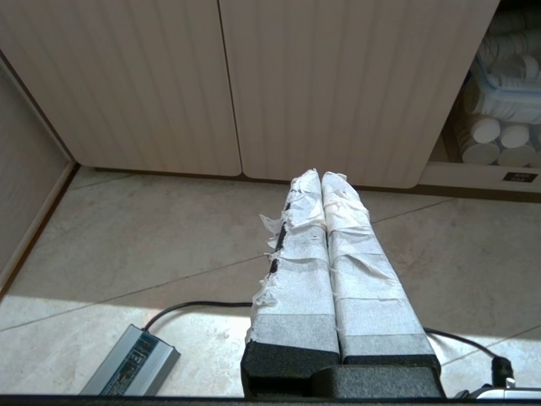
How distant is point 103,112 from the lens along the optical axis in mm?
799

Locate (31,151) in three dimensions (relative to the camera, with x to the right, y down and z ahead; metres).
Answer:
(-0.533, -0.114, 0.861)

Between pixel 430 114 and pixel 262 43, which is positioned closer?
pixel 262 43

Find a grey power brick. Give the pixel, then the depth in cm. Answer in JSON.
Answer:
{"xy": [131, 363], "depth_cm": 65.8}

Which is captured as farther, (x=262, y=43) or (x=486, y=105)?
(x=486, y=105)

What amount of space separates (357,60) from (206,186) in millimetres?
506

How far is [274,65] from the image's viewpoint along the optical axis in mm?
657

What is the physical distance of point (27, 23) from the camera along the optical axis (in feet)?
2.143

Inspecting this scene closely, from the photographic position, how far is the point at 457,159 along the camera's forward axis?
0.880m

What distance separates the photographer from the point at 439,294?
2.531 feet

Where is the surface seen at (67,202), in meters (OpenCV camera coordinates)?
(-0.507, -0.001, 0.956)

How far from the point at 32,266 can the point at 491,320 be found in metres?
0.992

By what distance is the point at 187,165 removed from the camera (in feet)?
2.997

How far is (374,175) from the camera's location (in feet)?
2.830

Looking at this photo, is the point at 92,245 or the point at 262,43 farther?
the point at 92,245

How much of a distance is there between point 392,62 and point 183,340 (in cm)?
64.2

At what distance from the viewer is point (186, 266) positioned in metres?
0.831

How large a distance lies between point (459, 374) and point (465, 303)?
0.149 meters
